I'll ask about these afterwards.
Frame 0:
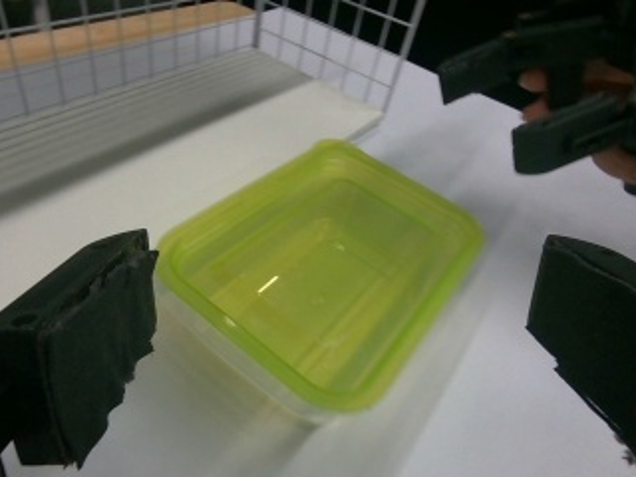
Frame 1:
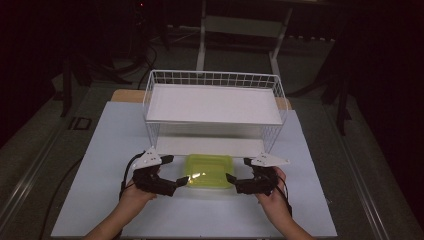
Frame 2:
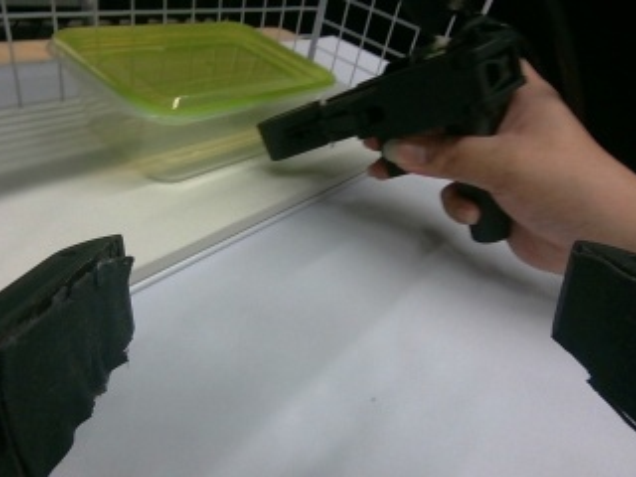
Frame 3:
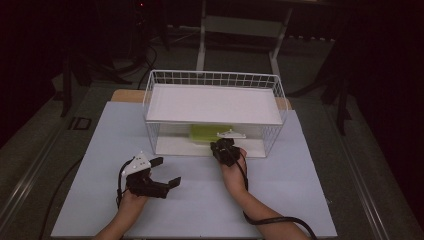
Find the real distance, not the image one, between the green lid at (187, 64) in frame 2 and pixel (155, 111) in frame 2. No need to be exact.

12 cm

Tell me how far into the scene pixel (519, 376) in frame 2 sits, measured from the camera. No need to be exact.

22 cm

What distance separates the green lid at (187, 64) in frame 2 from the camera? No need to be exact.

31 cm

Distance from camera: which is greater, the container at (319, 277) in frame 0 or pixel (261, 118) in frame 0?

Pixel (261, 118) in frame 0

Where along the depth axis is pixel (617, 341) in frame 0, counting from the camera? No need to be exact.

7 cm

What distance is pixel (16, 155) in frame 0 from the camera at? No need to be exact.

25 cm

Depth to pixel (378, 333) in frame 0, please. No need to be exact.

23 cm

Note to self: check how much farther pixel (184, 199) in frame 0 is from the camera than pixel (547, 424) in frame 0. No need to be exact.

4 cm

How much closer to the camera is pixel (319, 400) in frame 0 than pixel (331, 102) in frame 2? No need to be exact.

8 cm

